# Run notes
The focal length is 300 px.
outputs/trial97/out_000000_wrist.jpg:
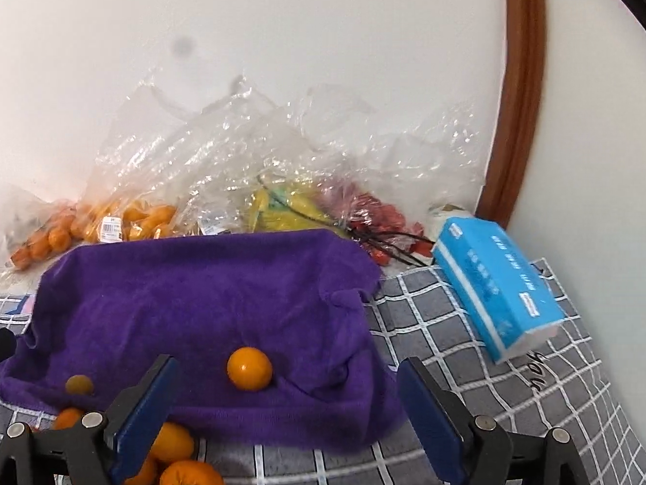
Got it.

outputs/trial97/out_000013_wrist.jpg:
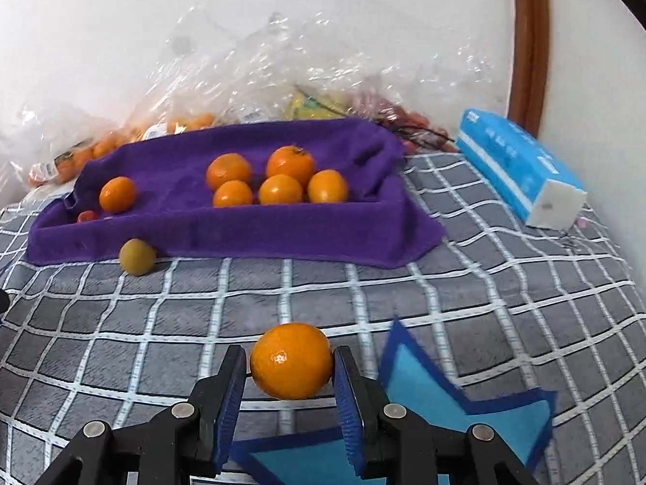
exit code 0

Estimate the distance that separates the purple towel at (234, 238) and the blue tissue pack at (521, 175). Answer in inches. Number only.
10.3
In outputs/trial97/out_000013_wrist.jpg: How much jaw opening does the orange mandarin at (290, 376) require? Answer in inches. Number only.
1.2
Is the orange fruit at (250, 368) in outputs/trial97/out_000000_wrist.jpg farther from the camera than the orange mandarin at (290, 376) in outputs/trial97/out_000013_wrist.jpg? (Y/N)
Y
